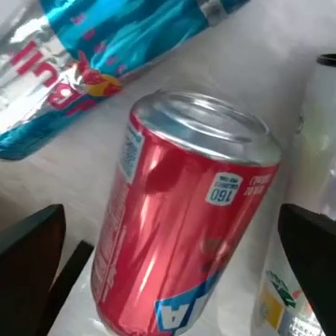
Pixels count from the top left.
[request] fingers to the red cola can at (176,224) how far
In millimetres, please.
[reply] 3 millimetres away.
